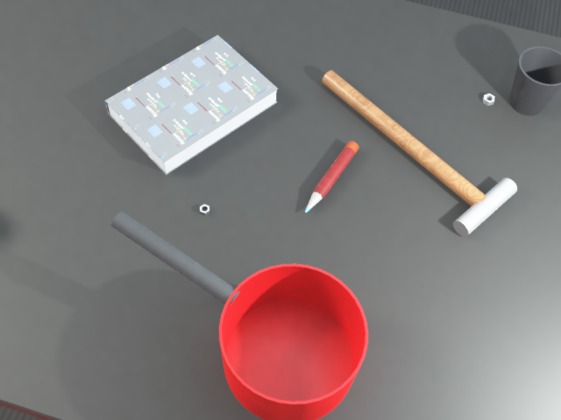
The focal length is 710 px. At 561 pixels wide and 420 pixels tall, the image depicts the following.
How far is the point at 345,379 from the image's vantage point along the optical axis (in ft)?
2.86

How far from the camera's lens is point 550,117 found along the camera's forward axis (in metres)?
1.11

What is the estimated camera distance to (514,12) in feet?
6.92

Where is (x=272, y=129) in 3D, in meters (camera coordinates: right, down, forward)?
(-0.013, -0.124, 1.076)

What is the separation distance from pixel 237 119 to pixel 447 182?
32.3 cm

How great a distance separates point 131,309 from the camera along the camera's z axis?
91.2 centimetres

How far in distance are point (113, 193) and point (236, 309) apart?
27.2 centimetres

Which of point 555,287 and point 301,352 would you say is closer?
point 301,352

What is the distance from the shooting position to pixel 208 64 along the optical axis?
109.6 centimetres

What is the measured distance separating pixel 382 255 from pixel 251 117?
0.30 metres

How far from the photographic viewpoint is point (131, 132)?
104.6 cm

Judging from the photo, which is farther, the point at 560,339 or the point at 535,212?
the point at 535,212

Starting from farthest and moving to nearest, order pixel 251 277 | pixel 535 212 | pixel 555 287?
1. pixel 535 212
2. pixel 555 287
3. pixel 251 277

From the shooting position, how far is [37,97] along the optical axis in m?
1.09

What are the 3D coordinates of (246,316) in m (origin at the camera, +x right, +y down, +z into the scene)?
(-0.043, 0.137, 0.909)

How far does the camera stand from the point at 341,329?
90.5 cm

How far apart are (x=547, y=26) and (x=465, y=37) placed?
1.04 metres
